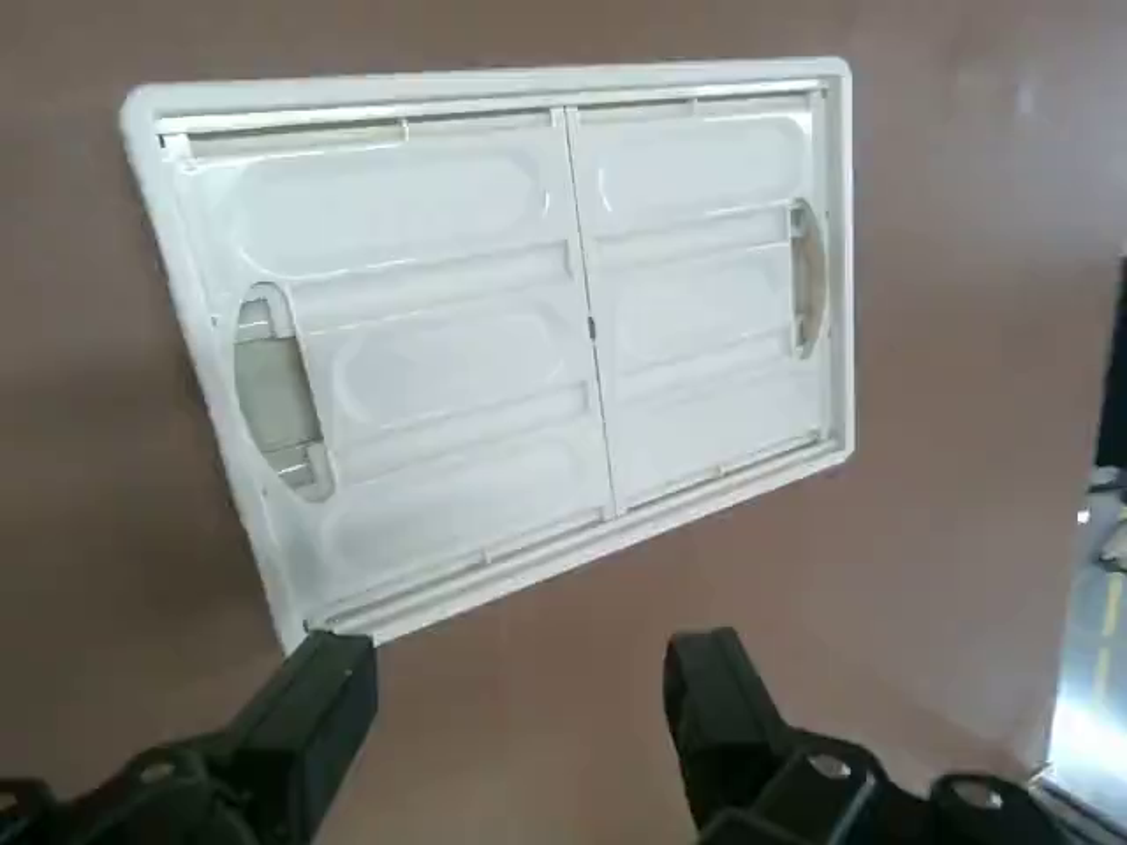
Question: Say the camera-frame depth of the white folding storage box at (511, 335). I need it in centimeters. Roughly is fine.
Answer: 38

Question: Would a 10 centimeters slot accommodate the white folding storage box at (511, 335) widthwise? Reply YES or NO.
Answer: NO

